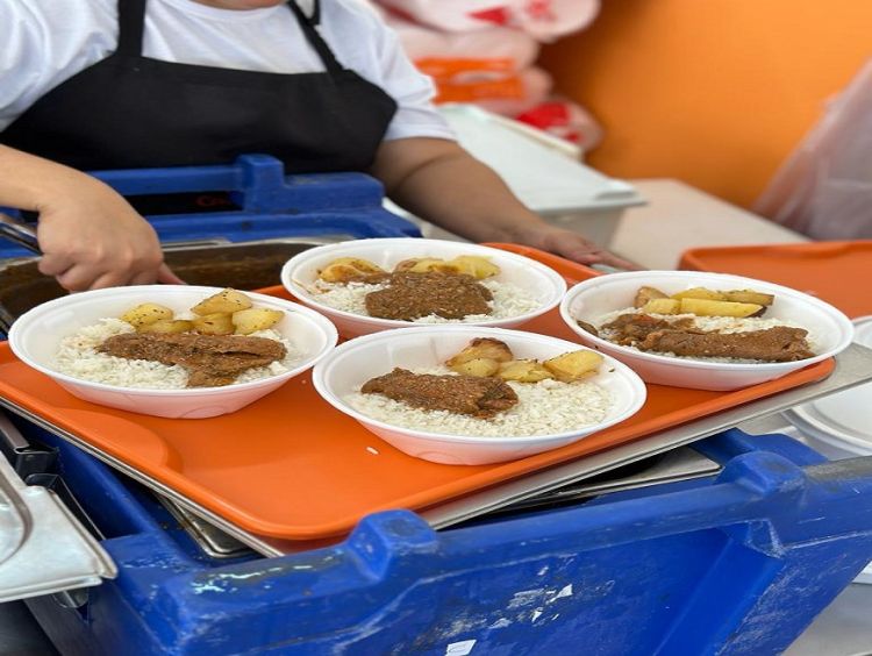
the fried potato wedge @ [719, 307] camera range ... 1.21 meters
